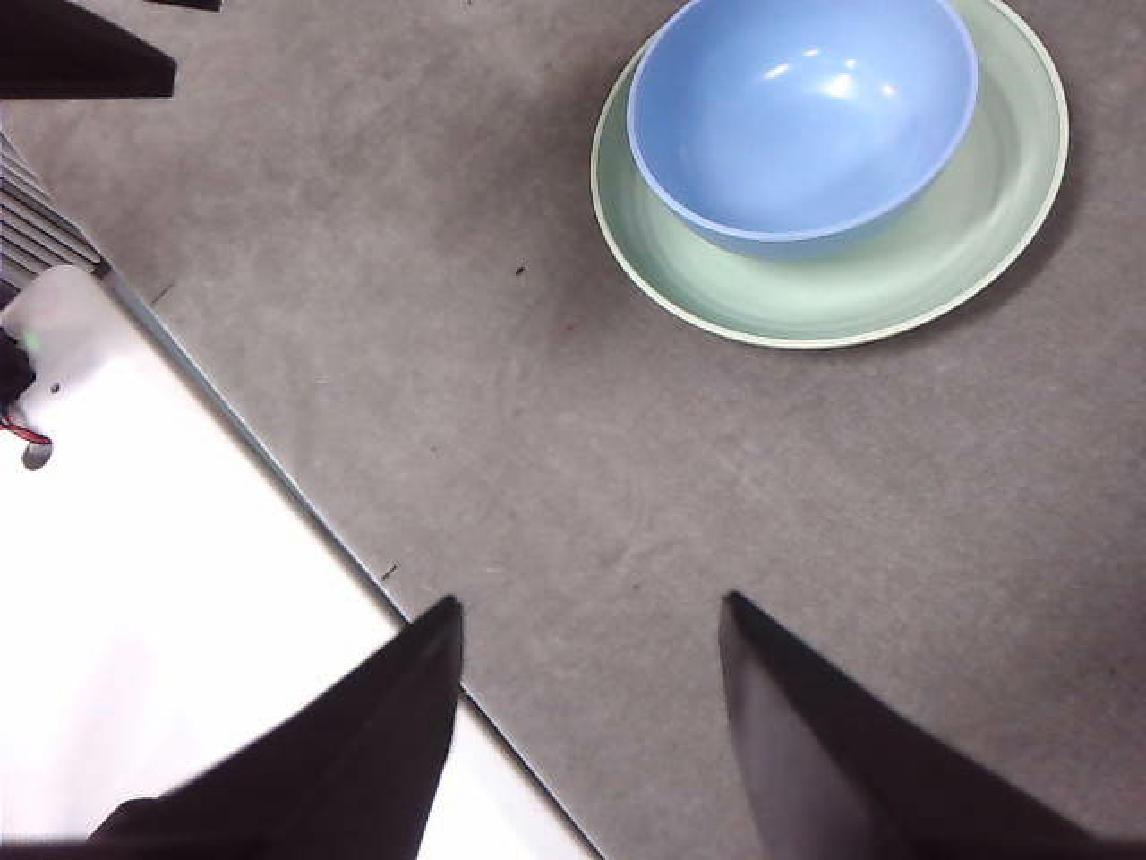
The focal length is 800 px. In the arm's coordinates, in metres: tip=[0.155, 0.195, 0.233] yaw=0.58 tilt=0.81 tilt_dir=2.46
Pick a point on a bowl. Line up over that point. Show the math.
Bowl: at (801, 110)
Where the gripper would land: (749, 708)
Offset right in the image ≈ 0.042 m
Offset up in the image ≈ 0.265 m
Image right, in the arm's axes = (cos(yaw), sin(yaw)) = (cos(0.58), sin(0.58)) = (0.836, 0.548)
Image up, in the arm's axes = (-sin(yaw), cos(yaw)) = (-0.548, 0.836)
Move = offset right * image right + offset up * image up = 0.042 * (0.836, 0.548) + 0.265 * (-0.548, 0.836) = (-0.110, 0.245) m
Target = tip + move = (0.155, 0.195) + (-0.110, 0.245) = (0.045, 0.440) m
Length of the move = sqrt((-0.110)^2 + 0.245^2) = 0.269 m
Lined up before the move (within 0.02 m)? 0.269 >= 0.02, so no
